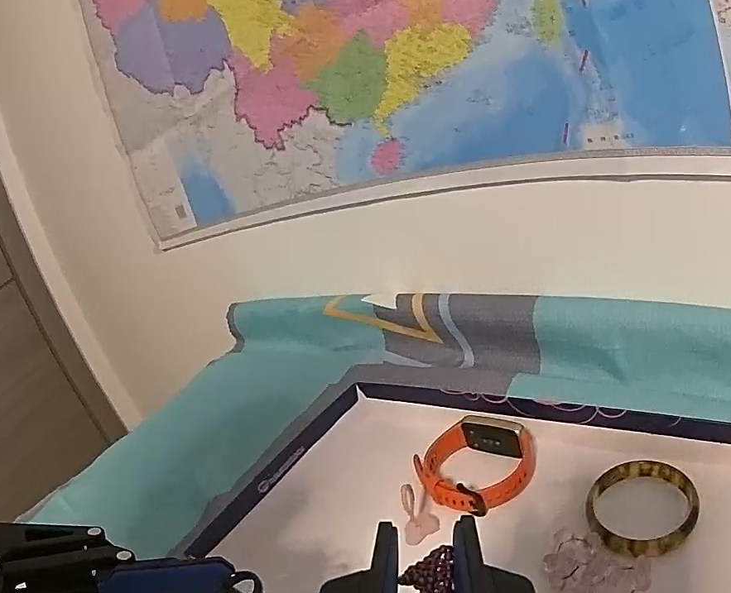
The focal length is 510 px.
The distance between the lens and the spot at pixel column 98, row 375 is 54.1 inches.
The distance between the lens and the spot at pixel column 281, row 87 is 18.7 inches.
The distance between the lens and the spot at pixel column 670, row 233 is 11.9 inches.
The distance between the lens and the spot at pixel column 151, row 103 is 24.8 inches.
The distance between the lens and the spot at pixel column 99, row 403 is 54.0 inches.
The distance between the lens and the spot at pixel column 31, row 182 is 45.7 inches.
